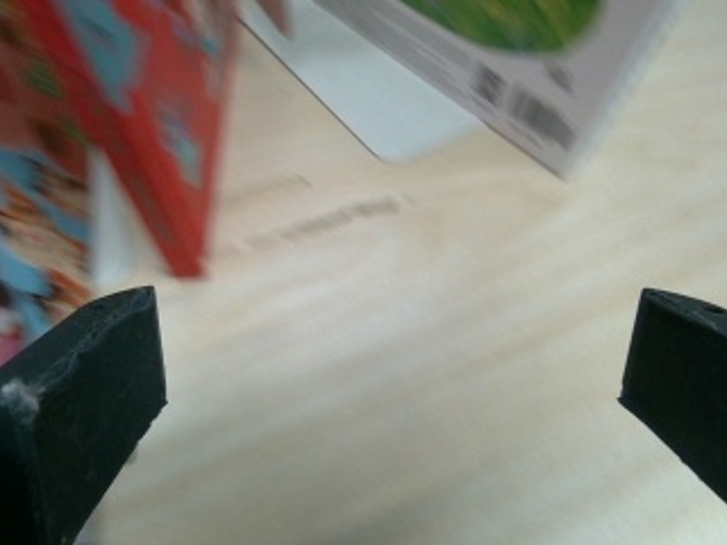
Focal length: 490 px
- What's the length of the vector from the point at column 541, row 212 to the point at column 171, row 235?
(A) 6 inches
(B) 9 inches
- (A) 6 inches
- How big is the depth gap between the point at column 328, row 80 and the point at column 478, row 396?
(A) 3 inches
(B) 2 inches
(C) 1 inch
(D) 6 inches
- (A) 3 inches
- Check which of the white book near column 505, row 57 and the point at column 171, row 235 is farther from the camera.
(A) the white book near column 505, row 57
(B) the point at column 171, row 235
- (A) the white book near column 505, row 57
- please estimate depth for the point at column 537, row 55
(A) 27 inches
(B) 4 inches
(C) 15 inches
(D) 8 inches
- (D) 8 inches
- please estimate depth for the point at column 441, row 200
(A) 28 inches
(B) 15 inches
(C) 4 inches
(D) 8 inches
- (D) 8 inches
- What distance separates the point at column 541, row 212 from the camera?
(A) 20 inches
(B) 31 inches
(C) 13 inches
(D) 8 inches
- (D) 8 inches
